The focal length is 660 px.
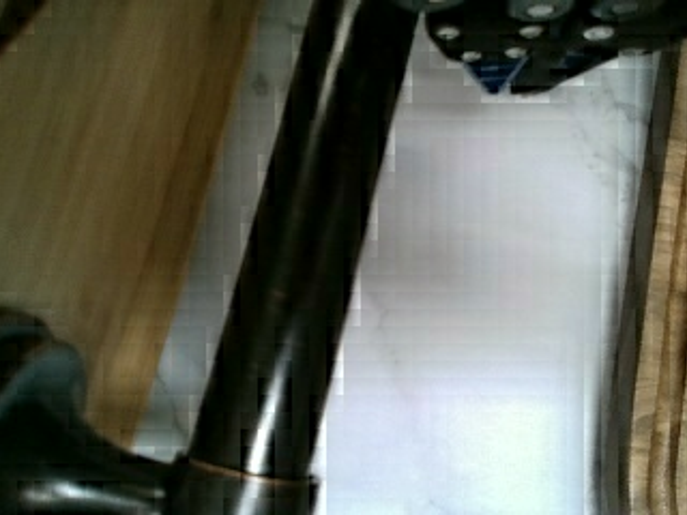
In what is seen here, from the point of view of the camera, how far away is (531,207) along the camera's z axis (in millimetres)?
215

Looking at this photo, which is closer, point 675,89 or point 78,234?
point 78,234

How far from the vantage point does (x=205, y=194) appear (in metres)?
0.21

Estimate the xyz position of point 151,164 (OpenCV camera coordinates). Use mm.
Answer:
(-48, -23, 168)

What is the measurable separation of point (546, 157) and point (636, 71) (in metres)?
0.05

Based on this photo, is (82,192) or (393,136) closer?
(82,192)

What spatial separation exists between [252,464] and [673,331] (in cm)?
14.0

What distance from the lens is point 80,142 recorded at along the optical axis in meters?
0.13

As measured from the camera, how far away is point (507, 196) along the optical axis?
0.21m

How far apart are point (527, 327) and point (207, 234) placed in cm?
10.5

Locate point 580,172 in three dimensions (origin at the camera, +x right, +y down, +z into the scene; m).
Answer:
(0.079, -0.028, 0.216)

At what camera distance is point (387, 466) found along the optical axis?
0.656 ft

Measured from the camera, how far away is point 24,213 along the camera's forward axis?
12.0 cm

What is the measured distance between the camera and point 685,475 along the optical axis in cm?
18.2

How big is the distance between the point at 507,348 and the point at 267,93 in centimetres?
11.3

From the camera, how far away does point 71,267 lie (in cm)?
14.2

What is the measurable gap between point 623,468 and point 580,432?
0.058ft

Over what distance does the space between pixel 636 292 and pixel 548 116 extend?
0.07 m

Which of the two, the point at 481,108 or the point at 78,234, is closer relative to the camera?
the point at 78,234

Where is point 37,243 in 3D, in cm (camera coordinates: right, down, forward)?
(-5.6, -0.3, 12.6)

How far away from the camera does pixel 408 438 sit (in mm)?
201
